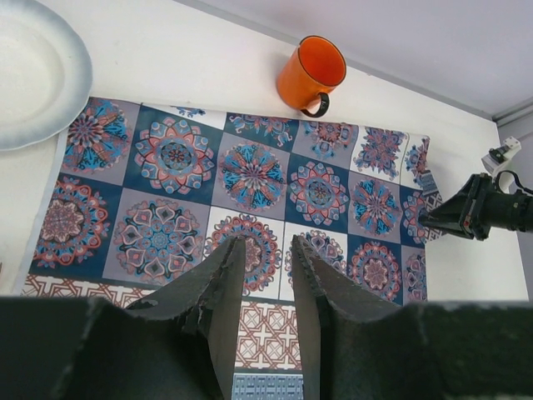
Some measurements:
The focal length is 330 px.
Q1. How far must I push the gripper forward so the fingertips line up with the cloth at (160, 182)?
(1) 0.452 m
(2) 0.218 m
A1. 2

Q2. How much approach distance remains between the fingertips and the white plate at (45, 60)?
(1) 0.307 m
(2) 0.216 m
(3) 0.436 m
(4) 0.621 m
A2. 1

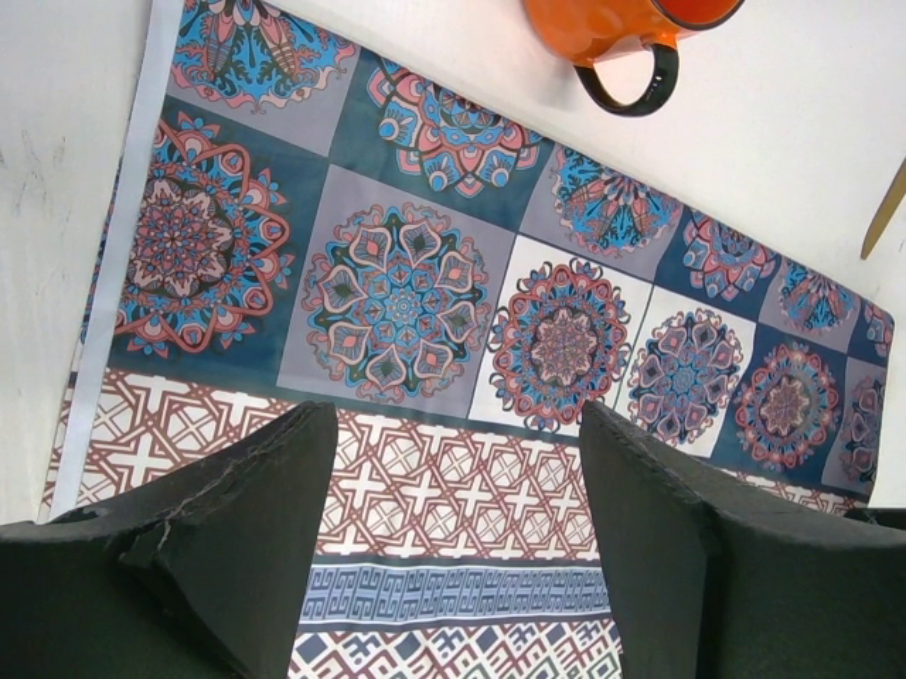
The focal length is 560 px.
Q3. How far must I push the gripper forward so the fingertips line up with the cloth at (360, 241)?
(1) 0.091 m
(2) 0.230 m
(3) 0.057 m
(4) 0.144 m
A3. 4

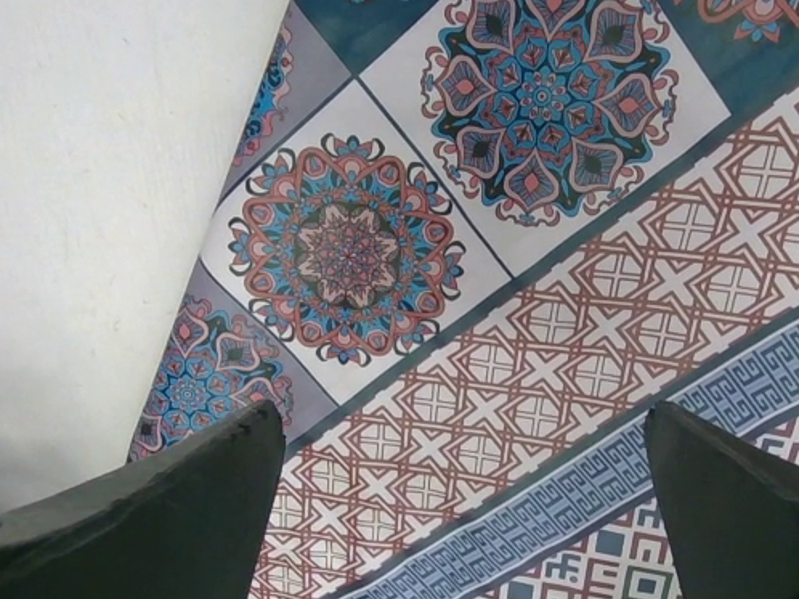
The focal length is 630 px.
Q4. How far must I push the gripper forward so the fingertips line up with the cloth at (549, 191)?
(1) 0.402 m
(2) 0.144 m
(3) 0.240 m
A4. 2

